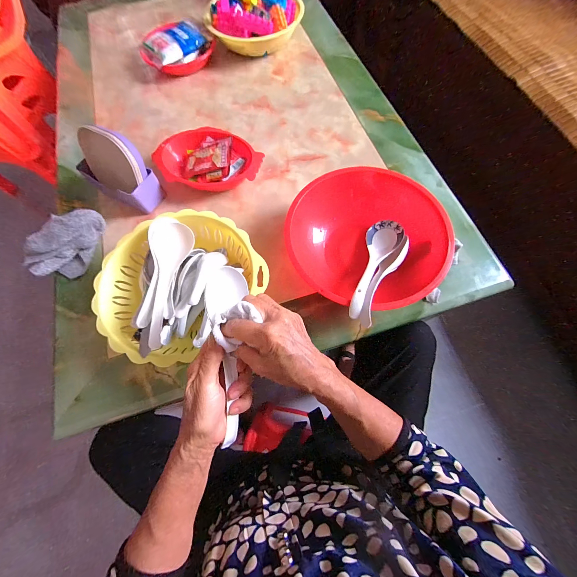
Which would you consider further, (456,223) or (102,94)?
(102,94)

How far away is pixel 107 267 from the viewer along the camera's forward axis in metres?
0.401

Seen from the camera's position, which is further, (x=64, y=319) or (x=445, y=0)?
(x=445, y=0)

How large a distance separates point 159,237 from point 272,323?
0.265 metres

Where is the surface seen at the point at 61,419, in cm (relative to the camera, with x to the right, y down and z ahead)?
(-34.9, 20.1, 38.7)

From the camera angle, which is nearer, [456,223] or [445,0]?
[456,223]

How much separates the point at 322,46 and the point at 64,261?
0.824 m

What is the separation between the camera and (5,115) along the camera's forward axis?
2.596 ft

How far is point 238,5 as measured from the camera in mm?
603

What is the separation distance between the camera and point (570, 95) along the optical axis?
639 millimetres

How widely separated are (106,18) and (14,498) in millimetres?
1735

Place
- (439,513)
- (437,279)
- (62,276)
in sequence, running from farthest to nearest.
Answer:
(62,276)
(437,279)
(439,513)

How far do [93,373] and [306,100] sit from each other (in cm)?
72.2

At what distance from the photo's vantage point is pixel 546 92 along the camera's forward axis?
655 millimetres

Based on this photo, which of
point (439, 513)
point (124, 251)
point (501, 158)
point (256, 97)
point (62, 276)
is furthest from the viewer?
point (501, 158)

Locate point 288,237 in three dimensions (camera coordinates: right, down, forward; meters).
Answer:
(-0.001, -0.079, 0.395)

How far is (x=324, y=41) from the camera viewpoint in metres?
0.694

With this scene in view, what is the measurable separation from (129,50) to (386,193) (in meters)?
0.850

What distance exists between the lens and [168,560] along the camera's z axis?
0.243 m

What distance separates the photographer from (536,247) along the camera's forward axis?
0.687m

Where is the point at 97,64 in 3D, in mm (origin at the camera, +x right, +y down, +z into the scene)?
(-525, -617, 693)

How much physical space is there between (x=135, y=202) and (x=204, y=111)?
0.313 m

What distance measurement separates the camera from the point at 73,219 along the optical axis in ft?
1.443
